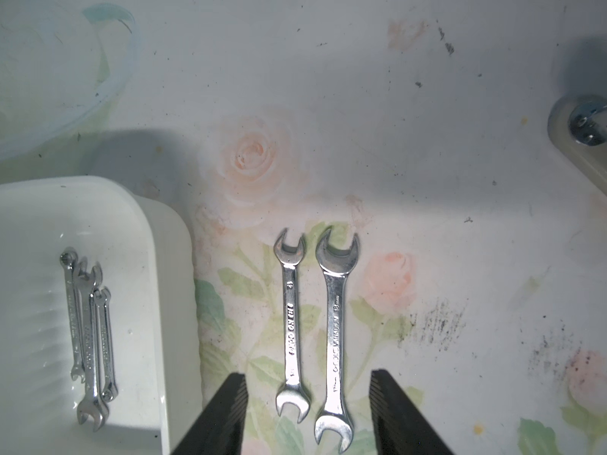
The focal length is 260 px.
**Question:** Hey, which is nearer the camera, the spot at pixel (x=25, y=212) or the spot at pixel (x=114, y=51)?
**Answer:** spot at pixel (x=25, y=212)

**Question:** The spot at pixel (x=351, y=98) from the spot at pixel (x=254, y=84), distance? Give it in mm.
**Answer:** 85

**Question:** Give me the range from the camera to the spot at pixel (x=441, y=100). Give it in mm.
**Answer:** 206

**Question:** How far apart, point to point, are the spot at pixel (x=25, y=212) and the spot at pixel (x=206, y=197)? Give it in mm.
**Answer:** 141

**Question:** what is distance of the spot at pixel (x=206, y=197) to the camera
Give it in mm.
**Answer:** 231

**Question:** From the camera, how far is the spot at pixel (x=351, y=98)? Give it in mm.
**Answer:** 215

**Question:** Please tell me the depth of the spot at pixel (x=254, y=84) as seen from the camera. Give it in mm.
**Answer:** 226

